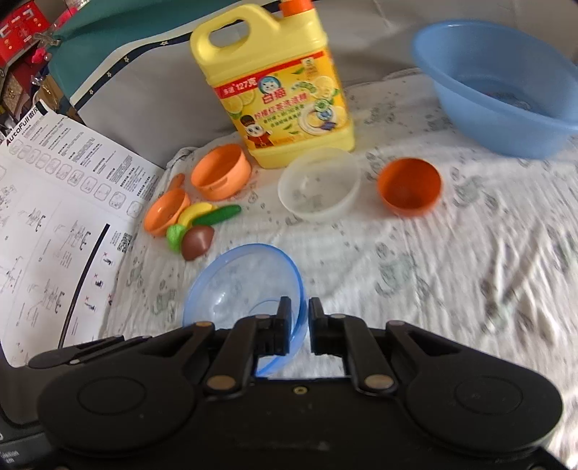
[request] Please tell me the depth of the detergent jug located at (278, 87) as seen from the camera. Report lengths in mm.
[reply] 268 mm
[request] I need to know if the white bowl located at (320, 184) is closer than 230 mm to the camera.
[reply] Nope
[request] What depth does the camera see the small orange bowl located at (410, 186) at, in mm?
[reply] 267 mm
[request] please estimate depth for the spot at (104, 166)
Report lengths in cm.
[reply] 49.8 cm
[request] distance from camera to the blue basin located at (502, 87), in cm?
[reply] 29.5 cm
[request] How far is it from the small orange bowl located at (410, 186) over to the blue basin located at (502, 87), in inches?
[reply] 11.6 in
